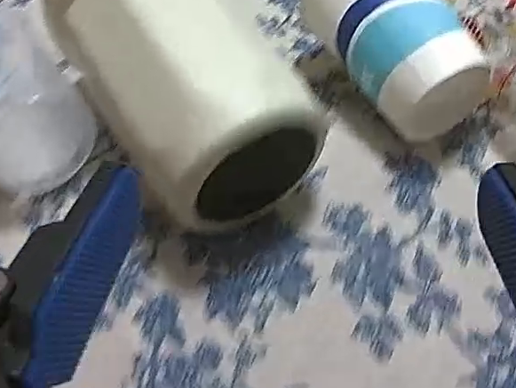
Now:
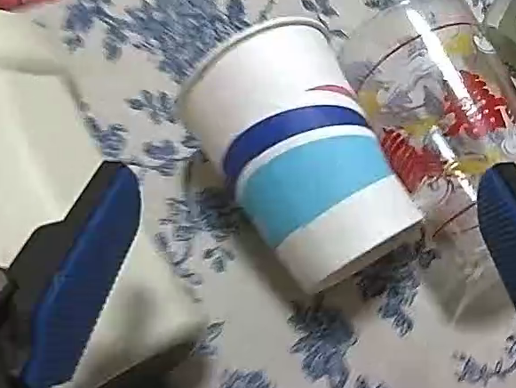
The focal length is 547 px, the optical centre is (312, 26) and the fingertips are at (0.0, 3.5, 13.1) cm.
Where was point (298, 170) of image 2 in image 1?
[396, 23]
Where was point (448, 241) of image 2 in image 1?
[507, 109]
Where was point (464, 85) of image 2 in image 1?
out of view
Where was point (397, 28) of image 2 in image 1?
out of view
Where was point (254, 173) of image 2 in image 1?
[361, 34]
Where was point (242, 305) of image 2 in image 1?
[343, 154]
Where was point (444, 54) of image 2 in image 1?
out of view
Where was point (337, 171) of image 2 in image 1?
[425, 24]
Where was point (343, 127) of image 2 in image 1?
out of view
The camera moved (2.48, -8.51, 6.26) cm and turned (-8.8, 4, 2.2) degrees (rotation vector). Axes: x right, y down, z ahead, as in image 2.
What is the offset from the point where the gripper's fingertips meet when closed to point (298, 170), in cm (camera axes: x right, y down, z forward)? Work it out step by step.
Match in image 1: (396, 23)
Lens distortion: small
Without the rotation = (396, 23) rotated by (8.8, -4, -2.2) degrees = (356, -64)
Disparity in y = -64 - 170 = -234 px
Pixels from centre = -64 - 26 = -90 px
Depth = (focal length * move down - pixels from centre * move ahead) / disparity = (547 * (-8.51) - (-90) * 6.26) / (-234) = (-4654.97 - (-563.4)) / (-234) = -4091.57 / (-234) = 17.5 cm
Right of the camera = (x - centre x) * depth / focal length = (298 - 312) * 17.5 / 547 = -0.4 cm
Down from the camera = (y - centre y) * depth / focal length = (170 - 26) * 17.5 / 547 = 4.6 cm
Offset = (right, down, depth) - fingertips = (-0.4, 4.6, 17.5) - (0.0, 3.5, 13.1) = (-0.4, 1.1, 4.4) cm
Between the fingers? no
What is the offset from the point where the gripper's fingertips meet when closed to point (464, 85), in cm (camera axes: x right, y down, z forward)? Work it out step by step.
Match in image 1: out of view, so can't triangulate
Depth ~ 18.8 cm
Right of the camera ~ 5.4 cm
Down from the camera ~ 2.1 cm
Offset = (right, down, depth) - fingertips = (5.4, 2.1, 18.8) - (0.0, 3.5, 13.1) = (5.4, -1.4, 5.7) cm
Between the fingers? no
